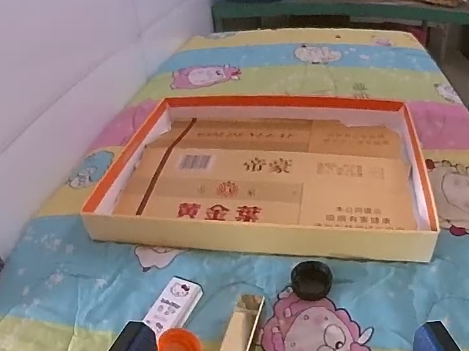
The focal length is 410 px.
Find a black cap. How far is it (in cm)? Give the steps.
Position in the image: (311, 280)
Opposite edges: (290, 281), (332, 281)
Span in the image = 332 - 290 = 42 px
Actual span ≈ 3.1 cm
Distance = focal length × actual span / span in the image = 410 × 3.1 / 42 = 30.3 cm
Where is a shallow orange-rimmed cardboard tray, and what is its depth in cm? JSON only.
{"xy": [422, 190], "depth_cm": 35.5}
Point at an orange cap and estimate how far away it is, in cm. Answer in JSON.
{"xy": [179, 350], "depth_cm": 25.4}
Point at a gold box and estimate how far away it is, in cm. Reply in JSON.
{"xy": [241, 340], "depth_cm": 25.3}
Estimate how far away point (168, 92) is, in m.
0.60
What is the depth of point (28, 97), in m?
0.37
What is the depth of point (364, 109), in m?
0.47
